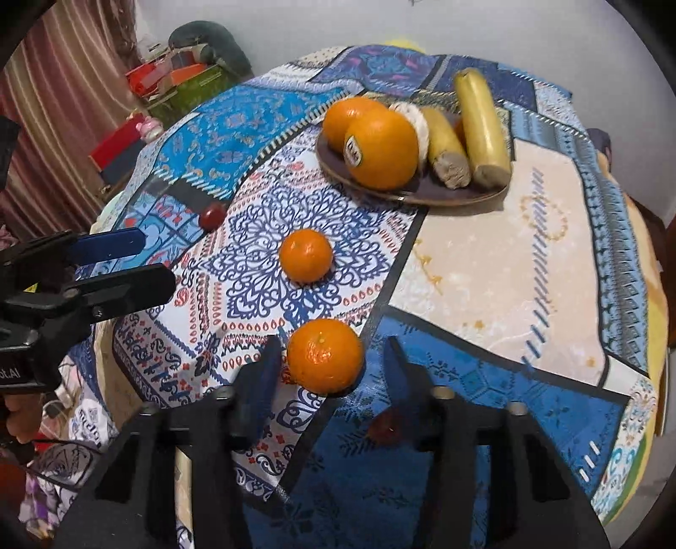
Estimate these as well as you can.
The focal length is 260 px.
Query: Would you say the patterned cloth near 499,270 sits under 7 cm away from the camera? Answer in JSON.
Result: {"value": false}
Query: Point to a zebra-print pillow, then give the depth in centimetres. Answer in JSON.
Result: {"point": null, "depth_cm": null}
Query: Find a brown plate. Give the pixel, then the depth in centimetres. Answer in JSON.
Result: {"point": [461, 199], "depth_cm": 16.6}
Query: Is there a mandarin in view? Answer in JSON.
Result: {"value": true}
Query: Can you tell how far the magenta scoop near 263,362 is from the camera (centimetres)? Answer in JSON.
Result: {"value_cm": null}
